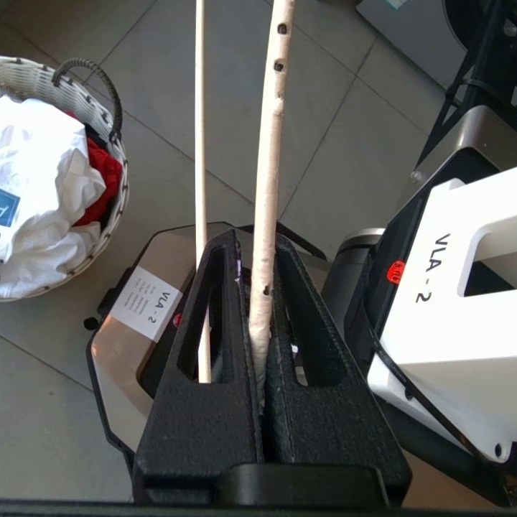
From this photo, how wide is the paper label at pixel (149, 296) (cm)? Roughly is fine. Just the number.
10
